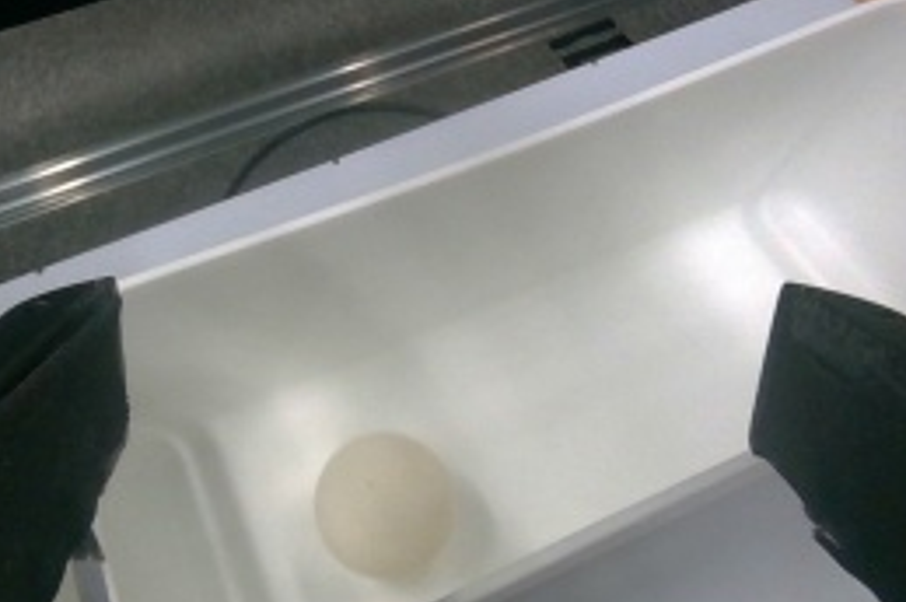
**Question:** What's the grasp width for the white ball (cm)? No need to be exact. Return JSON.
**Answer:** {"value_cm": 4}

